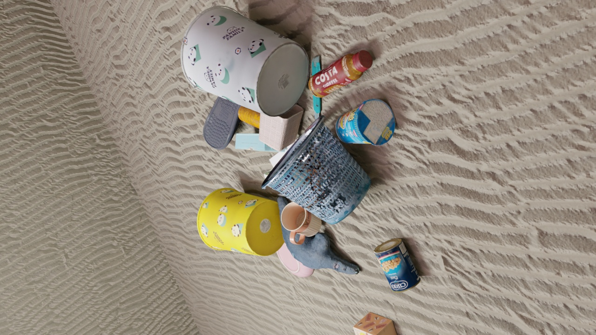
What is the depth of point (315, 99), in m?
1.048
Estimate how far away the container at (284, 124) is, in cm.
115.1
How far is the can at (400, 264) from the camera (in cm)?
104.5
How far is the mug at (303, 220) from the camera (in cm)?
124.5
